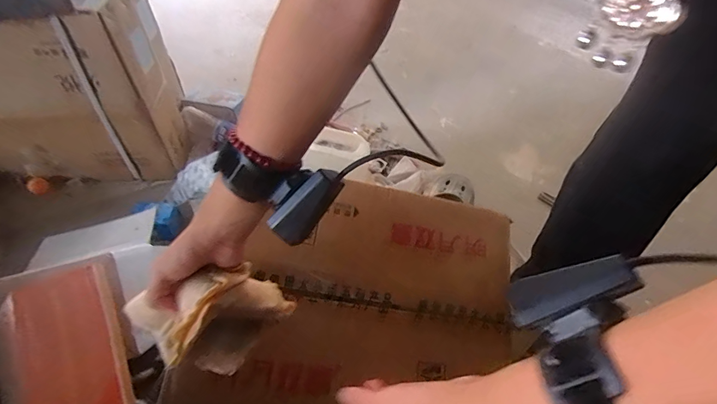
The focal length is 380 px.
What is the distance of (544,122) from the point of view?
1.30 m

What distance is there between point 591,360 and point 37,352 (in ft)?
1.73

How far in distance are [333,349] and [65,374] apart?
291 mm

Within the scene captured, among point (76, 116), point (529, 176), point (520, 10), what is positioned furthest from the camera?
point (520, 10)

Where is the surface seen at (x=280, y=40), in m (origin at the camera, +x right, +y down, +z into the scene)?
(-0.050, -0.103, 0.241)

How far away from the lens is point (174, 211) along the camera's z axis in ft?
2.73

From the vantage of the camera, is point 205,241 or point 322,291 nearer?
point 205,241

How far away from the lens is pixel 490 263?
20.43 inches

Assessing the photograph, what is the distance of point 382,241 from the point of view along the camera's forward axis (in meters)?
0.51

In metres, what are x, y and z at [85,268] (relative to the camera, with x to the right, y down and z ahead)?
(-0.318, 0.078, 0.439)

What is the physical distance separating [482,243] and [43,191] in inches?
40.39

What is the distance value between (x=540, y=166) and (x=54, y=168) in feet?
4.00

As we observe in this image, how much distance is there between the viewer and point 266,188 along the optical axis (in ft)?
1.02

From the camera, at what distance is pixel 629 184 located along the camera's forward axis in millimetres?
411

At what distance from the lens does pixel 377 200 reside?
51.6cm

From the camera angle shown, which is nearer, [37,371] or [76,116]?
[37,371]

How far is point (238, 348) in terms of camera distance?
34.3 cm

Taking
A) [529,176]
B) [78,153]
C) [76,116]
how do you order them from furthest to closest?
[529,176]
[78,153]
[76,116]

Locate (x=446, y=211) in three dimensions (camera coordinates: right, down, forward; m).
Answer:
(0.125, 0.014, 0.536)

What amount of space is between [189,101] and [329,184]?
92.1 centimetres

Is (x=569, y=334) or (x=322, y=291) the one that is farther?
(x=322, y=291)

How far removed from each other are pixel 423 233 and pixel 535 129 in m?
0.98

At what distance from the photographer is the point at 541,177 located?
1.00m
